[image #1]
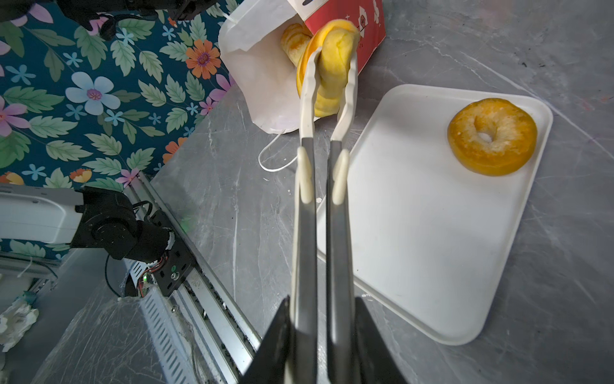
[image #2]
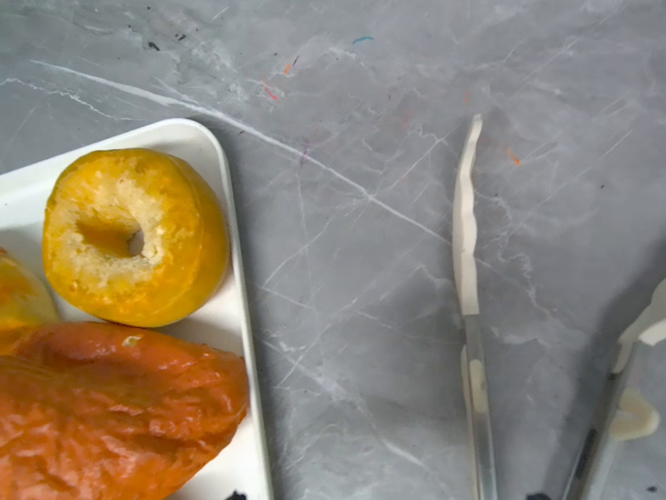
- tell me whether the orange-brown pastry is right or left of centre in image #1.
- Right
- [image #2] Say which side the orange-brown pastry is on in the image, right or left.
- Left
